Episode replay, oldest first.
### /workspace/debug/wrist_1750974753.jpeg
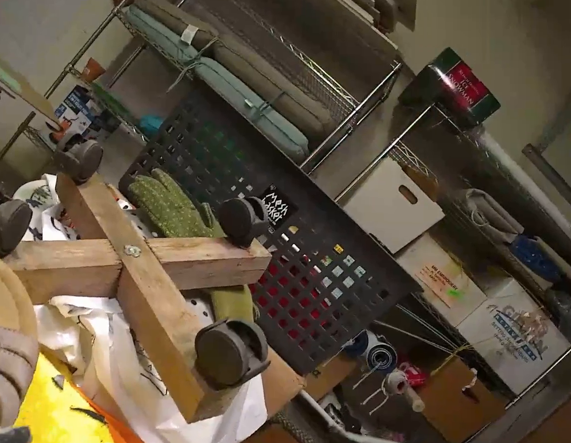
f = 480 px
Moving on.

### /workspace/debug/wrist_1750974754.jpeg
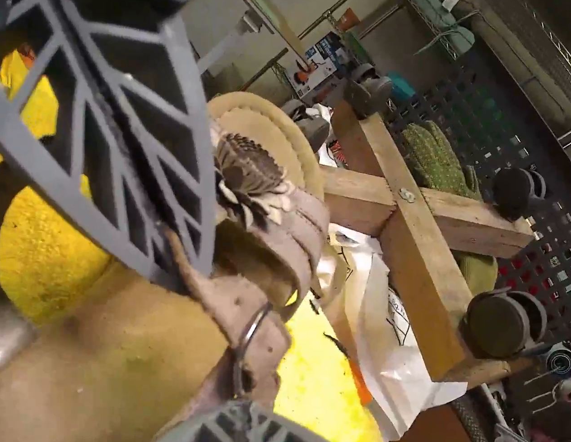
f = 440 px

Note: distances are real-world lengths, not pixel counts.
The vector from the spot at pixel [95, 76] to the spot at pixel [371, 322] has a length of 0.33 m.
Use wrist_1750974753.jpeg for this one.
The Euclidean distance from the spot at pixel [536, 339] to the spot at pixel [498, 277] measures 0.30 m.
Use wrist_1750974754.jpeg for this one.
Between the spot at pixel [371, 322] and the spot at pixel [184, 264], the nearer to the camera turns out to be the spot at pixel [184, 264].
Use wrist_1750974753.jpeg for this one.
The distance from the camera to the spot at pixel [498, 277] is 2.17 m.
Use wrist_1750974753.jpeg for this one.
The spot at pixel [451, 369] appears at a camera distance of 2.04 m.
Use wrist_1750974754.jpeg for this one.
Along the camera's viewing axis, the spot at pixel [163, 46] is 0.11 m out.
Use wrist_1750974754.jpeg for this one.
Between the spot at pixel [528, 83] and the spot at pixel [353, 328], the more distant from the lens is the spot at pixel [528, 83].
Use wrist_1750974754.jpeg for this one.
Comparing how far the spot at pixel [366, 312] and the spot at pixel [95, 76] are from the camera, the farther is the spot at pixel [366, 312].
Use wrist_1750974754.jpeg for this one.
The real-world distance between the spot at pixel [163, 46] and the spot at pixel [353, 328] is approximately 0.32 m.
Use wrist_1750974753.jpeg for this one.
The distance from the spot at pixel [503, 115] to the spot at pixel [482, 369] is 1.21 m.
